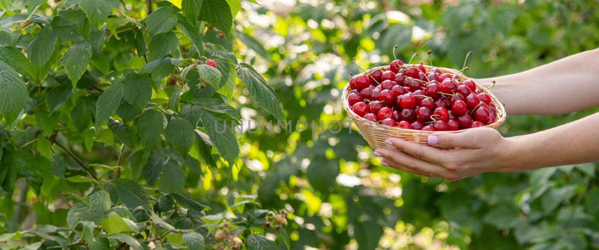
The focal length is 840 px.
Query: Which sits further from the lens, the green leaf at (260, 91) or the pile of cherries at (420, 98)?
Result: the pile of cherries
Query: Which is at less depth: the wicker basket at (403, 133) or pixel (575, 88)?
Result: the wicker basket at (403, 133)
Query: Estimate how far from the lens pixel (197, 91) is.
Result: about 99.9 centimeters
